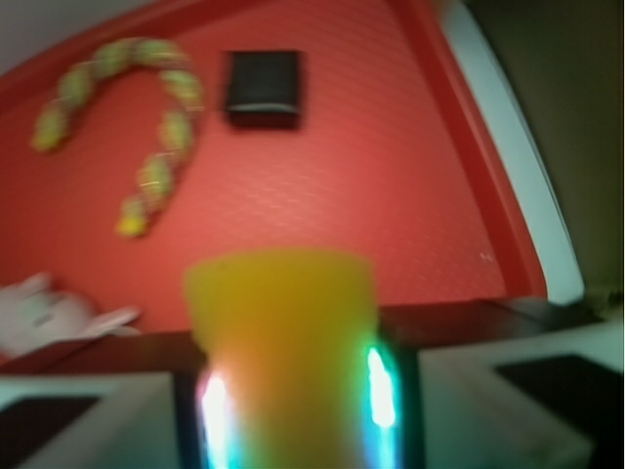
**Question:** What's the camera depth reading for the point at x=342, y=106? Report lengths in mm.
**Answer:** 222 mm

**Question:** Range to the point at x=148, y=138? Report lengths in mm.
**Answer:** 224 mm

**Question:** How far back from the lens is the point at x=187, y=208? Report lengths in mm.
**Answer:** 221 mm

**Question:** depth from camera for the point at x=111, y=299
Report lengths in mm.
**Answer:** 220 mm

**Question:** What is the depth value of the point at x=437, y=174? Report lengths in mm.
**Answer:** 218 mm

